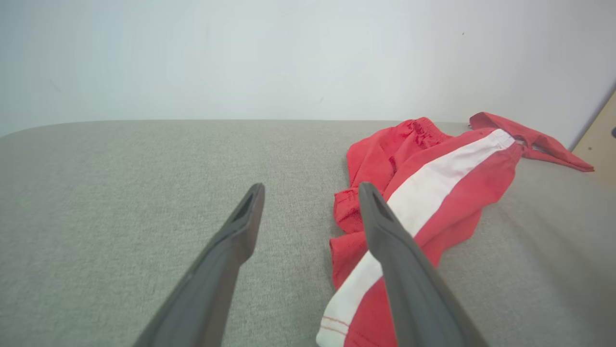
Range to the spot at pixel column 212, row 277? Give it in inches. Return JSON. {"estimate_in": 2.6}
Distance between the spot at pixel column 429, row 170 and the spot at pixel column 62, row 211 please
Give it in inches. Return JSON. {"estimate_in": 14.3}
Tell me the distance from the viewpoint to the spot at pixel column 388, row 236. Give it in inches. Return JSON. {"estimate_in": 3.2}
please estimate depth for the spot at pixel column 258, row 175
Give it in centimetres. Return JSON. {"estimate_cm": 27.9}
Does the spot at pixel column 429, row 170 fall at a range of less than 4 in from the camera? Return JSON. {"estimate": false}
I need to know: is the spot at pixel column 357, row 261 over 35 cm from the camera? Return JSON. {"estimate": false}
